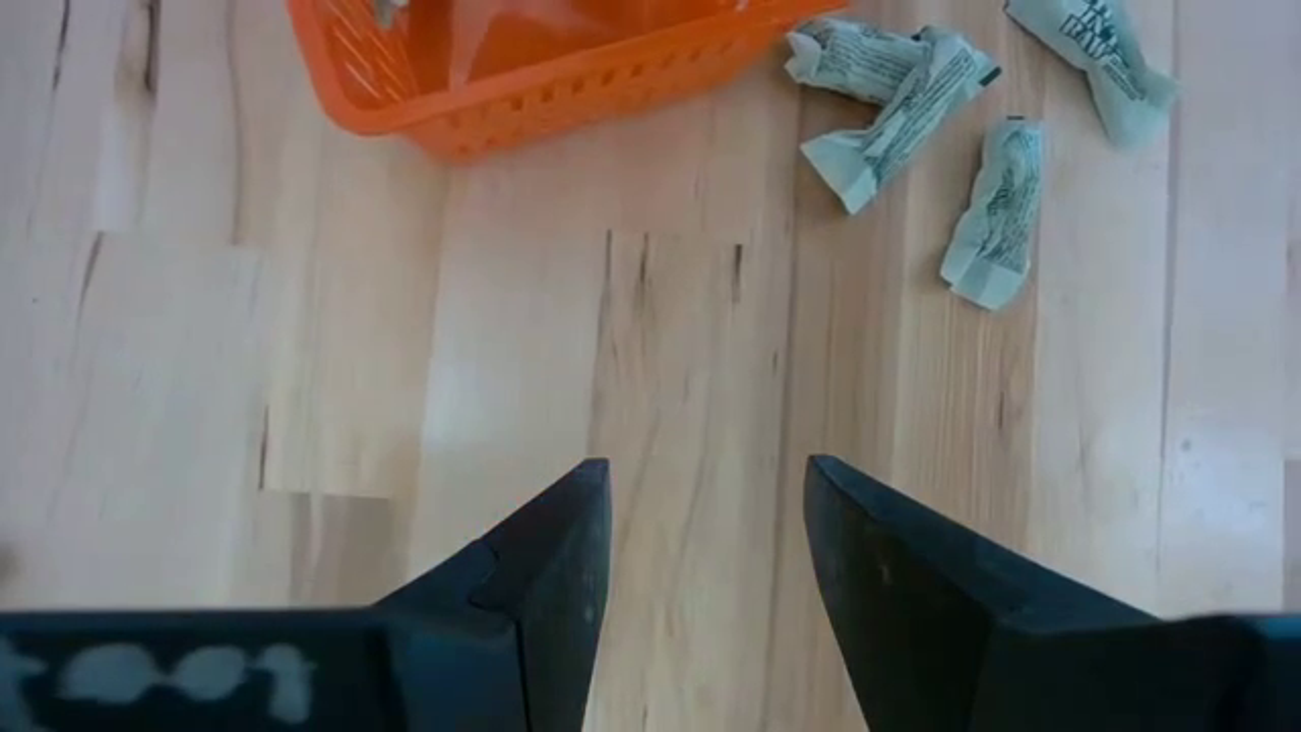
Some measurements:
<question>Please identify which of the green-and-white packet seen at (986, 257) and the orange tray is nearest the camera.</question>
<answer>The orange tray.</answer>
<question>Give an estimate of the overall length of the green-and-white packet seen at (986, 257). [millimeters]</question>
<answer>55 millimetres.</answer>
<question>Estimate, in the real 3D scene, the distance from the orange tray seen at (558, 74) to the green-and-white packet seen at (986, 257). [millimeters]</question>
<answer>133 millimetres.</answer>
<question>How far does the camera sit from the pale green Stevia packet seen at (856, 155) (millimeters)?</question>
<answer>181 millimetres.</answer>
